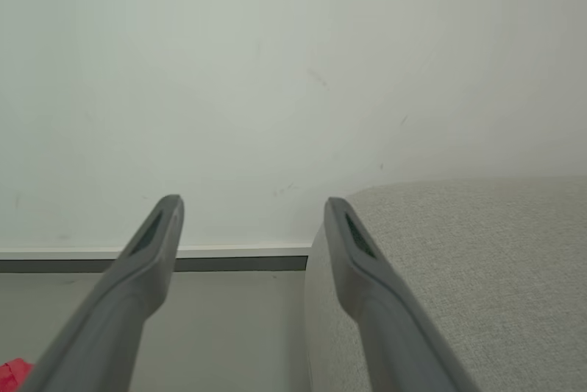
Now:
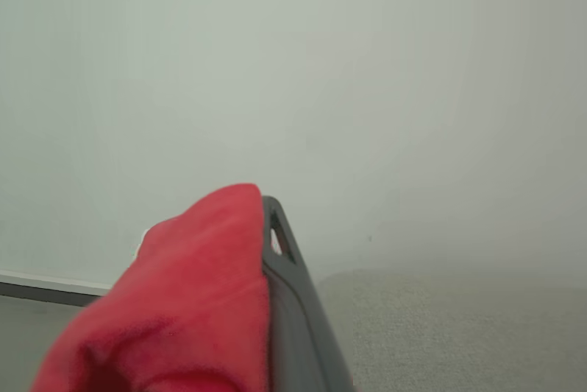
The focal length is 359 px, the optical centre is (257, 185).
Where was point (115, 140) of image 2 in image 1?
[117, 99]
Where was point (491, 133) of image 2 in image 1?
[487, 41]
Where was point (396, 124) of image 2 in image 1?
[394, 44]
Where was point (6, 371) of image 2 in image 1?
[47, 337]
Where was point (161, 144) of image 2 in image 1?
[163, 98]
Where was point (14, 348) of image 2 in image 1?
[50, 316]
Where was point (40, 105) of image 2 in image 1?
[36, 74]
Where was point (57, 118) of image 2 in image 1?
[56, 85]
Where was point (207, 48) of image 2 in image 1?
out of view
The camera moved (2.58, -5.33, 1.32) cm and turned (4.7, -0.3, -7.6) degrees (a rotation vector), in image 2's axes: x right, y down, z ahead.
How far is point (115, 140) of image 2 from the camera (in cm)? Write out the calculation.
Match in image 1: (117, 99)
Lens distortion: small
With the camera's turn undone = (117, 99) rotated by (-4.7, 0.3, 7.6) degrees = (132, 113)
Shift in y = 113 - 140 = -27 px
Pixels from centre = 113 - 185 = -72 px
Depth = (focal length · move down - pixels from centre · move ahead) / shift = (359 · (-5.33) - (-72) · 1.32) / (-27) = (-1913.47 - (-95.04)) / (-27) = -1818.43 / (-27) = 67.3 cm
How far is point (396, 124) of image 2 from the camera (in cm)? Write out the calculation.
Match in image 1: (394, 44)
Lens distortion: small
With the camera's turn undone = (394, 44) rotated by (-4.7, 0.3, 7.6) degrees = (408, 95)
Shift in y = 95 - 124 = -29 px
Pixels from centre = 95 - 185 = -90 px
Depth = (focal length · move down - pixels from centre · move ahead) / shift = (359 · (-5.33) - (-90) · 1.32) / (-29) = (-1913.47 - (-118.8)) / (-29) = -1794.67 / (-29) = 61.9 cm
